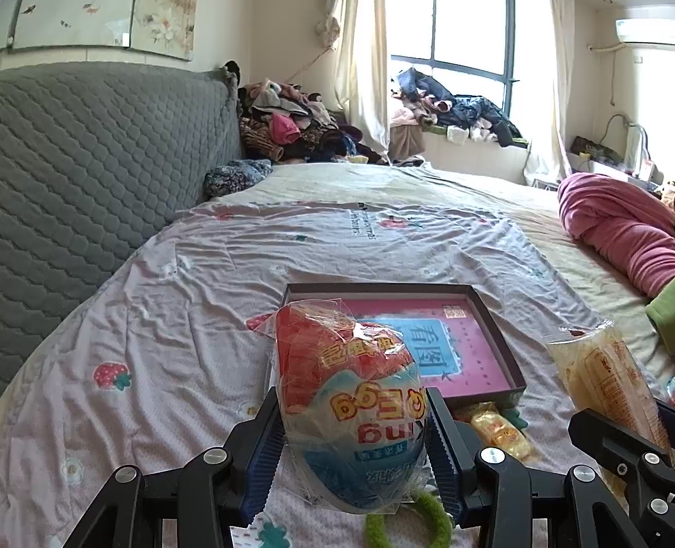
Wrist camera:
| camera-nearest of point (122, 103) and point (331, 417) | point (331, 417) |
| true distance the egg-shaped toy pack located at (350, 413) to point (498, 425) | 275 mm |
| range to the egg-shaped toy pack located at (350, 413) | 83 mm |
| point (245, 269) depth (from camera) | 589 mm |
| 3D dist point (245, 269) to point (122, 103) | 684 mm |
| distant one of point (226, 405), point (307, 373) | point (226, 405) |
